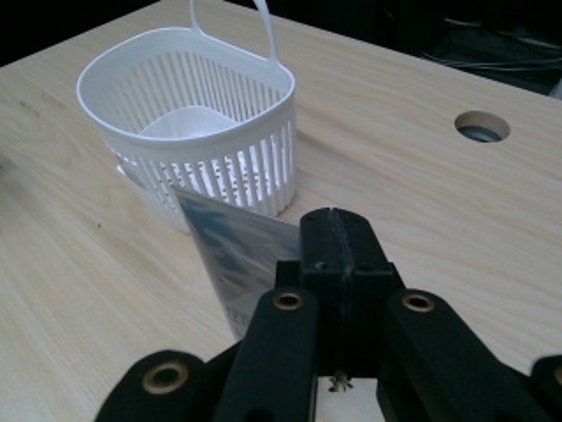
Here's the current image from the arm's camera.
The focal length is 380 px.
Is the surface at (394, 334) in front of the surface at (118, 283), as seen from the camera? Yes
Can you estimate how far the surface at (350, 20) is from the surface at (410, 326)? 61.4 in
Find how much deeper the surface at (350, 20) is than the surface at (230, 152) in this image. 47.0 in
the camera and the surface at (410, 326) less than 2 in apart? No
Find the distance between the surface at (297, 27) and the camera. 20.7 in
For this image, determine the depth of the surface at (14, 234). 12.5 in
